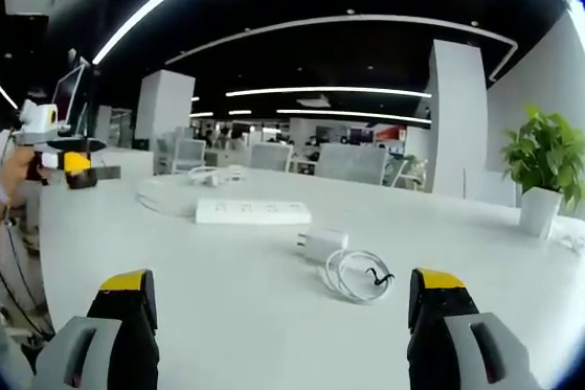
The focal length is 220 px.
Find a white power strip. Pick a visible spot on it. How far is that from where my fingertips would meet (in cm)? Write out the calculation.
Where the fingertips would meet: pixel (300, 269), depth: about 12.8 cm
White power strip: pixel (253, 211), depth: about 36.6 cm
Forward = object depth - fingertip depth = 36.6 - 12.8 = 23.8 cm
Right of the fingertips: about -5.9 cm
Down from the fingertips: about 0.0 cm
Straight-line distance = sqrt(forward^2 + right^2 + down^2) = sqrt(23.8^2 + (-5.9)^2 + 0.0^2) = 24.5 cm
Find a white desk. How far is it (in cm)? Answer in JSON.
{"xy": [263, 346], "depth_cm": 12.2}
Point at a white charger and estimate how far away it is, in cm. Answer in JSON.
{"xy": [323, 243], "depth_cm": 25.0}
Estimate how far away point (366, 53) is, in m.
2.875
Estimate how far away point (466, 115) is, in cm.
178.0
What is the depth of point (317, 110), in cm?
447.7
